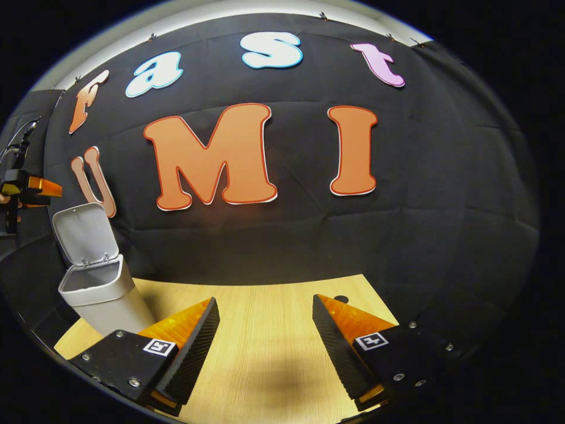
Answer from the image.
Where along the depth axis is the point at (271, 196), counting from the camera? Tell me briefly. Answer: About 22.0 inches from the camera.
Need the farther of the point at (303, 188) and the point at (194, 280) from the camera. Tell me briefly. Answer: The point at (194, 280) is further.
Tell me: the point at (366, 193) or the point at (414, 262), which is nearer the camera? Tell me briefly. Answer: The point at (366, 193) is closer to the camera.
